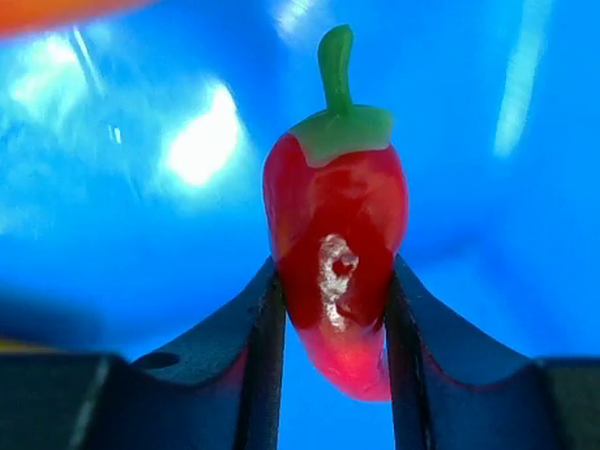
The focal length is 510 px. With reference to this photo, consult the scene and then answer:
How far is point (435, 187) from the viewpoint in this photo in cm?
23.1

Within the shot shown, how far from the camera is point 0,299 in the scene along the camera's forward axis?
216mm

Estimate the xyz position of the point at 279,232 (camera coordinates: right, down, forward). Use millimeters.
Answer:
(-5, 1, 122)

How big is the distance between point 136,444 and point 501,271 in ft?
0.792

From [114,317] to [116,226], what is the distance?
0.055 meters

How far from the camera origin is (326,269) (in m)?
0.118

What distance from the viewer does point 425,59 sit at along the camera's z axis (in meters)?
0.184

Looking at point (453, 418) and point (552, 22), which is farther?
point (552, 22)

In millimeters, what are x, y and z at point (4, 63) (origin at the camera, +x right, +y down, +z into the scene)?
(-87, -48, 154)

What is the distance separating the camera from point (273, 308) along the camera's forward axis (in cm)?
11.4

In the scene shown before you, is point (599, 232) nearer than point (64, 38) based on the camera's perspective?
No

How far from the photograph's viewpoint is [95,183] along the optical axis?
0.189 m

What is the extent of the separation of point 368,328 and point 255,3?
0.104 metres

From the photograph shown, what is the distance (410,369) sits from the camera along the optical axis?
95 mm

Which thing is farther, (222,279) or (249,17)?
(222,279)

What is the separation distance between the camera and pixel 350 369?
142 mm

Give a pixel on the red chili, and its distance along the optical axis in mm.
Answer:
(337,193), 110 mm

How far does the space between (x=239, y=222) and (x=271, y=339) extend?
0.369 feet
